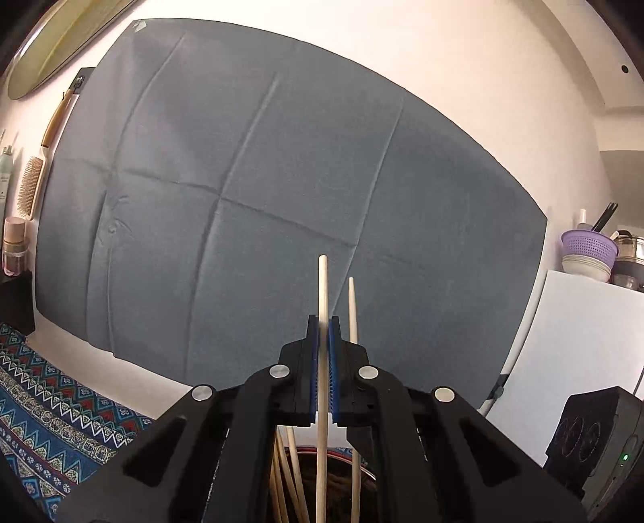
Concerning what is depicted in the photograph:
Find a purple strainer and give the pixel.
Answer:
(589,243)

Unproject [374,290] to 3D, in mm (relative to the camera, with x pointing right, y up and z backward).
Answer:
(83, -44, -383)

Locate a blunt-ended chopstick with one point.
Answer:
(322, 290)

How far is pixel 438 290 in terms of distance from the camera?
16.43 inches

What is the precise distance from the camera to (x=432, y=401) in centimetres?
6.5

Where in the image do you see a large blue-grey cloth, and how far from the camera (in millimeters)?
(262,193), 322 millimeters

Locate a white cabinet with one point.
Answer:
(584, 362)

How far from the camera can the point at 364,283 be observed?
0.377 metres

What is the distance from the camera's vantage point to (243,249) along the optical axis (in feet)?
1.068

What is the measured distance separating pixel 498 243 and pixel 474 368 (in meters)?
0.311

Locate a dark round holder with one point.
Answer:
(362,475)

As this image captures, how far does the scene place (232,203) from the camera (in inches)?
12.33

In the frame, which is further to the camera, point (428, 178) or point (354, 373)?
point (428, 178)

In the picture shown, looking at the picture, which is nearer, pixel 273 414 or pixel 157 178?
pixel 273 414

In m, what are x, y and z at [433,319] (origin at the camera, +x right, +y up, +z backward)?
(0.212, -0.107, -0.425)

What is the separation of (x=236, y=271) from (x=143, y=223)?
0.159m

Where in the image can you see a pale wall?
(463, 52)

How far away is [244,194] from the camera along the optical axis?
0.316 metres

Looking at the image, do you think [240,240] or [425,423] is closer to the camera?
[425,423]

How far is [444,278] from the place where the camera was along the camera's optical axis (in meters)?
0.418

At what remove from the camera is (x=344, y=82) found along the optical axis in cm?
32.3

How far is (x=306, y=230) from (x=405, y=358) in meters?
0.297

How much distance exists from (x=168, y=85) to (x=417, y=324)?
0.589m
